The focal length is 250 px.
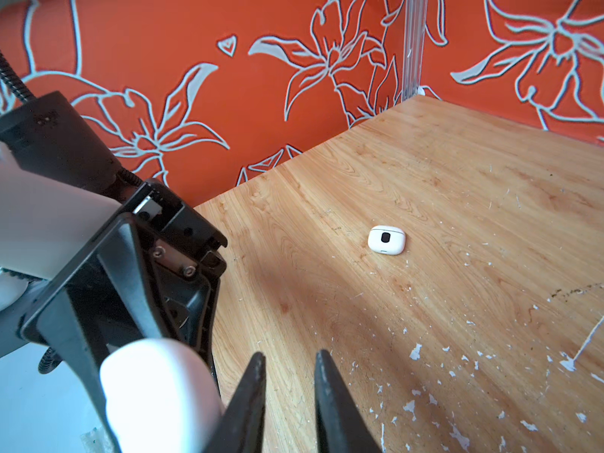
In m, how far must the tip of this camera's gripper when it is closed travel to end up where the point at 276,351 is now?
0.267

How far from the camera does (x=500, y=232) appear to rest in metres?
0.388

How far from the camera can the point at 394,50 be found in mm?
696

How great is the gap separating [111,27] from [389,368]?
65.1 cm

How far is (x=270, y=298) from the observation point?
1.294 feet

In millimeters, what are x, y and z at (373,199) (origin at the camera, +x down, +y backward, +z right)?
(-50, -493, 135)

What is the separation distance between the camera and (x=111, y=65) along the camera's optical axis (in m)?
0.439

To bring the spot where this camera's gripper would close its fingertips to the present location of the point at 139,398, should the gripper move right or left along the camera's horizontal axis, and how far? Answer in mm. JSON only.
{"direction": "left", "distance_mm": 39}

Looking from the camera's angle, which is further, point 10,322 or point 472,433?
point 10,322

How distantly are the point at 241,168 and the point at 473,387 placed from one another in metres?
0.599

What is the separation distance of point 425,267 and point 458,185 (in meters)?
0.184

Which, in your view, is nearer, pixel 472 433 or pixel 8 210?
pixel 8 210

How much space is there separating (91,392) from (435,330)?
33.5 cm

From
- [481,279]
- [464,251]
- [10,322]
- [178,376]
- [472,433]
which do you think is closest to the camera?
[178,376]

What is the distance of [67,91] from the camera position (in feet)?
1.408

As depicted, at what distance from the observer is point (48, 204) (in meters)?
0.110

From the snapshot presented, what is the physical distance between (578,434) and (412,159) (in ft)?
1.416

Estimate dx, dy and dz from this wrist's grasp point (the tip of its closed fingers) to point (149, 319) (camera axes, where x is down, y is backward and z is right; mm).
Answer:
(-14, -1, -53)

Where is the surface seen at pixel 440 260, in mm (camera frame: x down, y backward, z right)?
(45, -378, 198)

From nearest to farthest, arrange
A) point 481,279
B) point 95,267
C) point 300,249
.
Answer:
point 95,267 → point 481,279 → point 300,249

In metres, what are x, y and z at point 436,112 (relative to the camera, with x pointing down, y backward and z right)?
(-0.270, -0.650, 0.339)

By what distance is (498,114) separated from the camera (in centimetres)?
60.7

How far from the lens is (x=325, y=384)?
7.6 cm

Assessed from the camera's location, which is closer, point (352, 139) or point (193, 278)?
point (193, 278)

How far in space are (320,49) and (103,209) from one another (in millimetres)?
628

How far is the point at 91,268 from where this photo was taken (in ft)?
0.387

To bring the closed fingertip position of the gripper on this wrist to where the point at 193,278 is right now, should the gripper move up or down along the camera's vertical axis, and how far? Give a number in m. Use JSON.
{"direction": "up", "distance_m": 0.020}
